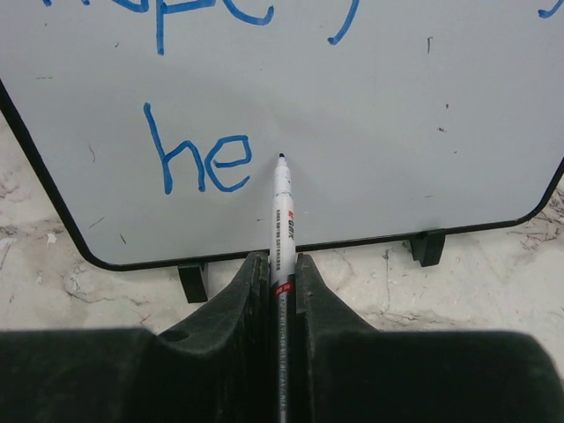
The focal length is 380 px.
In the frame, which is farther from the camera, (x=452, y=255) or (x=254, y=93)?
(x=452, y=255)

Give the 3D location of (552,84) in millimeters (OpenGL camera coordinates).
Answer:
(139, 66, -189)

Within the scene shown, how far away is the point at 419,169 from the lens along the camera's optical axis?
8.56 inches

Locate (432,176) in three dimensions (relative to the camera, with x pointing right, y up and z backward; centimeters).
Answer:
(8.9, 2.1, -22.1)

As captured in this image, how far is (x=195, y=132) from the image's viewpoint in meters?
0.189

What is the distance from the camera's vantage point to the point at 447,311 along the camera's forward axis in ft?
0.883

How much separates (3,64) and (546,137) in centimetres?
27.0

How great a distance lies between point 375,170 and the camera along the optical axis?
215mm

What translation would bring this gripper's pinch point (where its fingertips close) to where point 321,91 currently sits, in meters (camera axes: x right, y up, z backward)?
(0.017, 0.077, -0.032)

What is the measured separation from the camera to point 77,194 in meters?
0.204

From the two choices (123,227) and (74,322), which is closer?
(123,227)

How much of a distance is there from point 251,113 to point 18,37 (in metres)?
0.097

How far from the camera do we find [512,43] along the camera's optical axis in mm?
173

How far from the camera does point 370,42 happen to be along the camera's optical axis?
16.7cm

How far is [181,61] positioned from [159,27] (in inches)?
0.60

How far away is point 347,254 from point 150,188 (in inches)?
5.62

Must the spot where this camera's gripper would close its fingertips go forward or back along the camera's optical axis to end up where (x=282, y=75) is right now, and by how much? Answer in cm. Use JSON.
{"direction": "forward", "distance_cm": 2.5}

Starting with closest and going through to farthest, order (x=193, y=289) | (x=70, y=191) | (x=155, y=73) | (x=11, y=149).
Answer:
1. (x=155, y=73)
2. (x=70, y=191)
3. (x=193, y=289)
4. (x=11, y=149)

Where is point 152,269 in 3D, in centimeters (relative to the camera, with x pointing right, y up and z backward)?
(-8.8, -3.9, -26.3)

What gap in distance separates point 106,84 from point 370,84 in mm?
119

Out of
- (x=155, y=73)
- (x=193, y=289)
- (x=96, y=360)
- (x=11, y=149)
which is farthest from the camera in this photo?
(x=11, y=149)

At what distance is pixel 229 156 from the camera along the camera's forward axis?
200mm

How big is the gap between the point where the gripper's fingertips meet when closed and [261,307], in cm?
5.8

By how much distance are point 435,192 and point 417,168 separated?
25mm

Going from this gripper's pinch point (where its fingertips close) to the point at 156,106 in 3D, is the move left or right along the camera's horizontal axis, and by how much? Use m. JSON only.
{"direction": "left", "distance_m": 0.059}

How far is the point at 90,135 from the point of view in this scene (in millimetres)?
184
